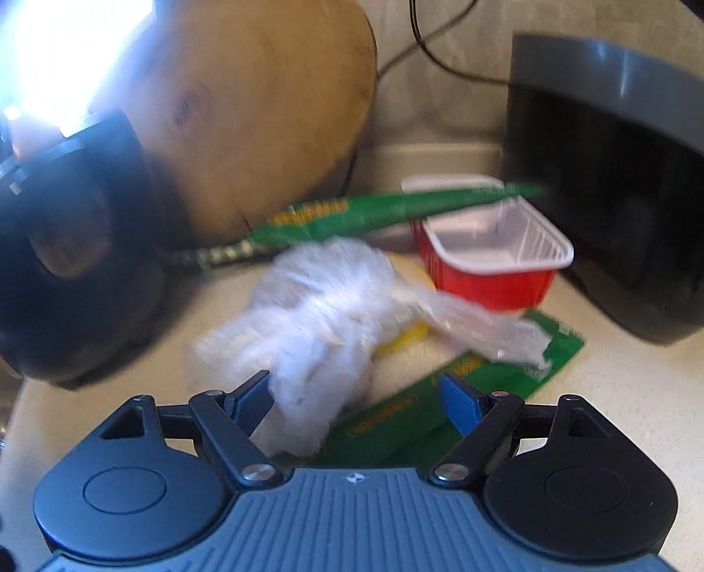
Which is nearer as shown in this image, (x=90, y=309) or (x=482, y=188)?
(x=90, y=309)

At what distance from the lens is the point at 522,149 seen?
0.28 m

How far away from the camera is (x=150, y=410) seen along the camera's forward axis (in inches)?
2.88

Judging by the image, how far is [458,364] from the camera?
202 mm

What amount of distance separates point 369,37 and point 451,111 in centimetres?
21.0

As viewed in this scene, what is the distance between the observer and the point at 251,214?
0.29m

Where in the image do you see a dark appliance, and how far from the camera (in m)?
(616,176), 0.178 m

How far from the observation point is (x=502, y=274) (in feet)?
0.67

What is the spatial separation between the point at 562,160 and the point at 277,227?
259 millimetres

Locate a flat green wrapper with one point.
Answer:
(437,410)

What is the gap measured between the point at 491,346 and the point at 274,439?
123 mm

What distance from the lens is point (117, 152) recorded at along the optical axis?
0.525ft

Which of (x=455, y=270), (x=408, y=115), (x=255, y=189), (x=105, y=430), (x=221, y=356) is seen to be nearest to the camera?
(x=105, y=430)

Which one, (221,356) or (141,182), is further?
(141,182)

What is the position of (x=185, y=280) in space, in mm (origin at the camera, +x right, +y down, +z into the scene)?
(-175, -22, 299)

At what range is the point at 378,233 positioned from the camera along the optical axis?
341 millimetres

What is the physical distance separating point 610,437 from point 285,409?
0.11 meters

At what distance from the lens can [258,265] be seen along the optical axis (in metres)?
0.31

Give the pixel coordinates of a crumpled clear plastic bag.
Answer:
(326, 317)

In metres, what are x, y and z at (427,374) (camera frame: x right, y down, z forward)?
(0.045, 0.047, 0.205)
